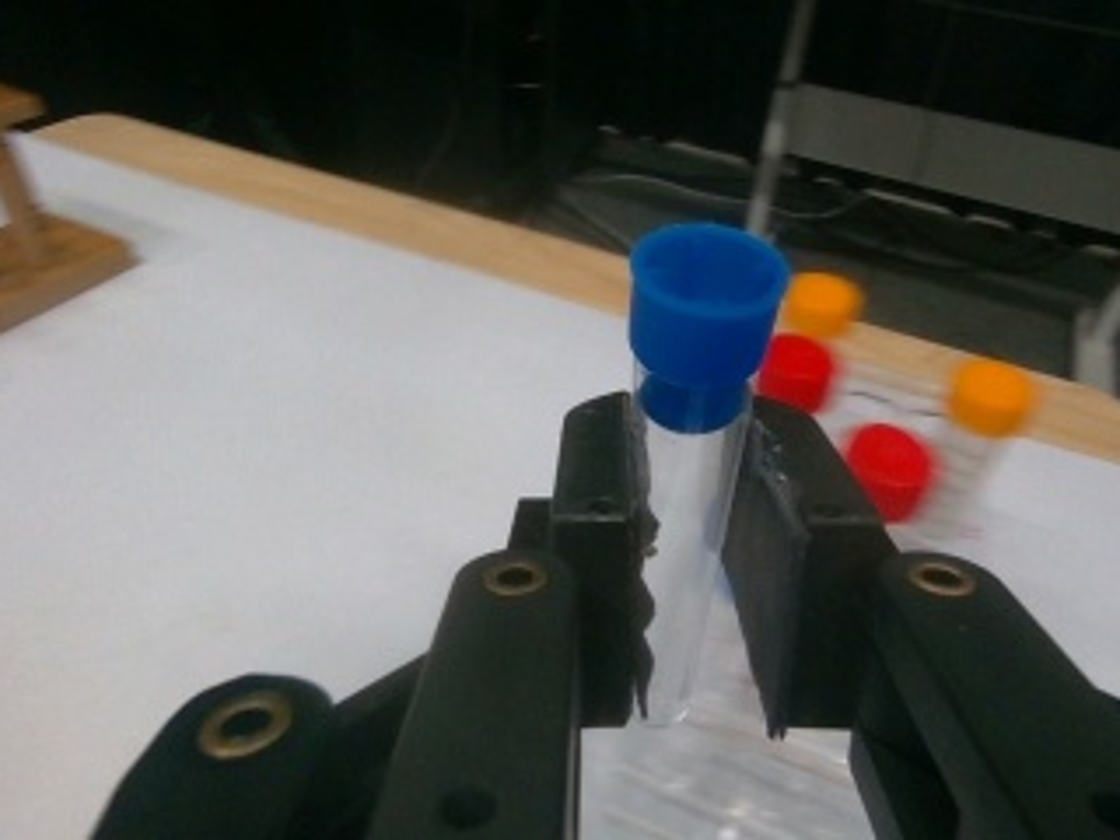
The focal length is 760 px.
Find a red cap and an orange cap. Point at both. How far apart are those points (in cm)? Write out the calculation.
Red cap: at (890, 460), depth ≈ 15.7 cm
Orange cap: at (992, 393), depth ≈ 18.8 cm
Difference across the image ≈ 4.0 cm
Depth difference = 18.8 − 15.7 = 3.1 cm
Straight-line distance = √(difference across the image² + depth difference²) = √(4.0² + 3.1²) = 5.1 cm
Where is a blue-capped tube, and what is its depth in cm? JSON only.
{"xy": [708, 271], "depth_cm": 6.7}
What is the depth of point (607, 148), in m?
2.189
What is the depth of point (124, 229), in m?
0.452
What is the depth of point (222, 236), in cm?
45.4
